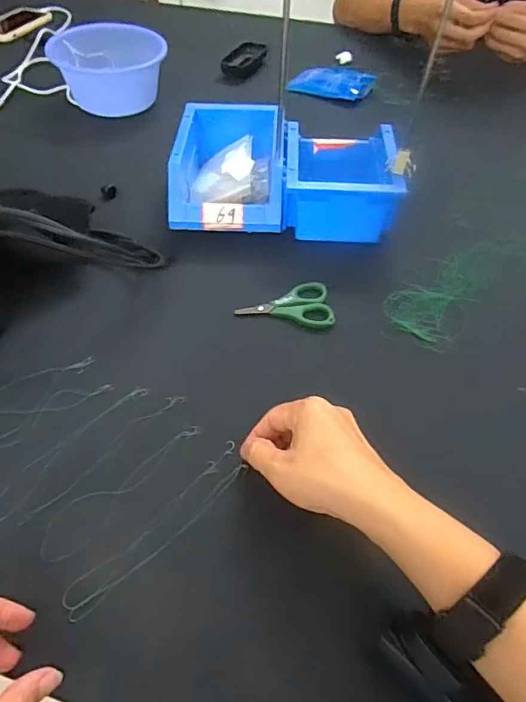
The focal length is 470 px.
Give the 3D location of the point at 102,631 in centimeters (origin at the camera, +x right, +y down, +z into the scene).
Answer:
(-10.7, 18.7, 31.6)

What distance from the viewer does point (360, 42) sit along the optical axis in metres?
0.90

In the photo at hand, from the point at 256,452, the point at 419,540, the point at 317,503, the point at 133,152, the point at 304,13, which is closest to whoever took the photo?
the point at 419,540

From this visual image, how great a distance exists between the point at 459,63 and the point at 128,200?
66.3 centimetres

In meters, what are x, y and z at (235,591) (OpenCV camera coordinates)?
(-0.020, 0.177, 0.350)

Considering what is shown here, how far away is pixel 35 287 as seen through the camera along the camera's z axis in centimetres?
48.1

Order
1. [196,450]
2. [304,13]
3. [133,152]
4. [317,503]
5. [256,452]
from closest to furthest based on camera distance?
[317,503]
[256,452]
[196,450]
[133,152]
[304,13]

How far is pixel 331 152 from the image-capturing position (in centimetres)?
62.8

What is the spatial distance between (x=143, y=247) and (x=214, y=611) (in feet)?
1.26

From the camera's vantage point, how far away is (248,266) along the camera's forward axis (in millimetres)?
547

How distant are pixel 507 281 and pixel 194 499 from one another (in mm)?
608

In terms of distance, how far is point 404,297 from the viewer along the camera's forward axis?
0.49 meters

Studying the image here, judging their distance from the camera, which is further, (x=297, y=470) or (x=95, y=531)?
(x=95, y=531)

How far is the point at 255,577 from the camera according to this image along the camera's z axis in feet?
1.16

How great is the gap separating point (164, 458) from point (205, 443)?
0.04m

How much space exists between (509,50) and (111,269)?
2.657 feet

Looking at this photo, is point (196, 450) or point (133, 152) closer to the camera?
point (196, 450)

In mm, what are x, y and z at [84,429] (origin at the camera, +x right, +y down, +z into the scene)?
(-150, 66, 397)

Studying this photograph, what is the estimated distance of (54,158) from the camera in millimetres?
642

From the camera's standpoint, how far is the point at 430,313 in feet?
1.61

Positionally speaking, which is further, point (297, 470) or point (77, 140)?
point (77, 140)

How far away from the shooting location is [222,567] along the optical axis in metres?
0.35

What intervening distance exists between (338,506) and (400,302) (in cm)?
26.8
